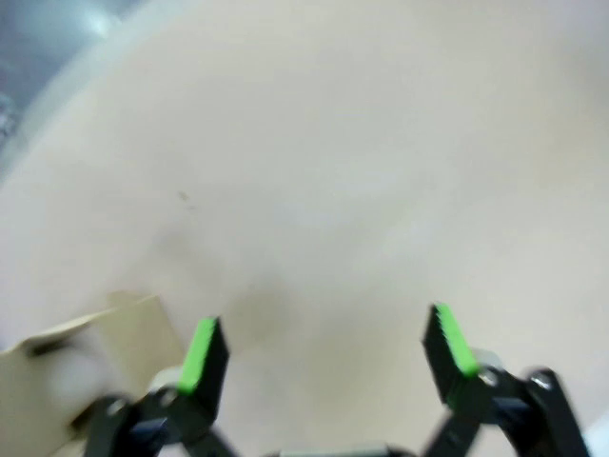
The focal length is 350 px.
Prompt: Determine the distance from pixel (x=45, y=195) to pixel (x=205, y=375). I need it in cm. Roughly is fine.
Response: about 32 cm

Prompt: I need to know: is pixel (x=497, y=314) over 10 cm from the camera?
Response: yes

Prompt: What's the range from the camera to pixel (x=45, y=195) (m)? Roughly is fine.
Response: about 0.30 m

